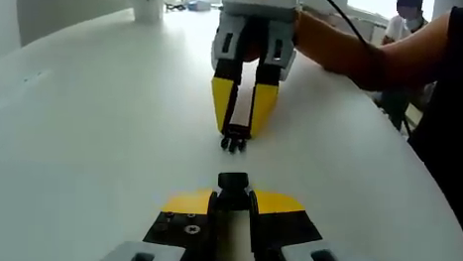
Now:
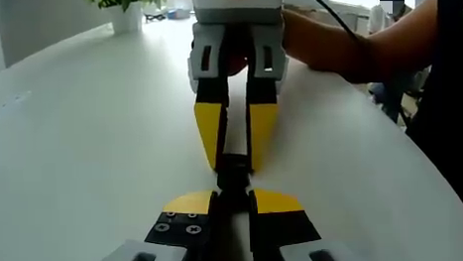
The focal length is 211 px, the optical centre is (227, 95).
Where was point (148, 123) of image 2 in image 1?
[166, 102]
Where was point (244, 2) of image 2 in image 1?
[264, 0]
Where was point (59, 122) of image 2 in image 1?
[81, 95]
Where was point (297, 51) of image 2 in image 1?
[310, 50]
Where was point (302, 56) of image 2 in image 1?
[315, 56]
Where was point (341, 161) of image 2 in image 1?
[337, 151]
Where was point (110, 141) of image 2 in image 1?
[130, 114]
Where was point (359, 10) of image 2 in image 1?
[376, 18]
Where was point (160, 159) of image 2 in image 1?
[175, 132]
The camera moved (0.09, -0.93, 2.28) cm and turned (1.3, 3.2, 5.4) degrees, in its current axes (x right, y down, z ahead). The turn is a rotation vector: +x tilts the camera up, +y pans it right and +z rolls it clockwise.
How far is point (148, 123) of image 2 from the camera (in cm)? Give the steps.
In image 1: (166, 102)
Lens distortion: too large to triangulate
Estimated depth ≈ 20.8 cm
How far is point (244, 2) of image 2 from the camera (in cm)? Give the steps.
In image 1: (264, 0)
Lens distortion: too large to triangulate
Estimated depth ≈ 16.7 cm
